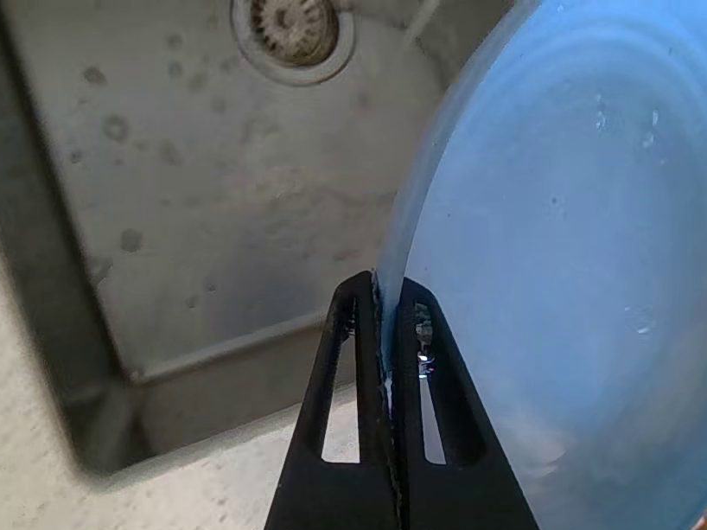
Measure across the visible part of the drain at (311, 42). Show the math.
True size ≈ 10.7 cm
Opposite edges: (238, 42), (353, 42)
Size in pixels = 353 - 238 = 115 px
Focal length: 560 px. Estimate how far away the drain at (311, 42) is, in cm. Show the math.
Depth = focal length * true size / size in pixels = 560 * 10.7 / 115 = 52.1 cm
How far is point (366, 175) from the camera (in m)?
0.532
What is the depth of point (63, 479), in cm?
27.1
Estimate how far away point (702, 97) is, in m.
0.194
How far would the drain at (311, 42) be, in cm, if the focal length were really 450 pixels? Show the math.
Depth = focal length * true size / size in pixels = 450 * 10.7 / 115 = 41.9 cm
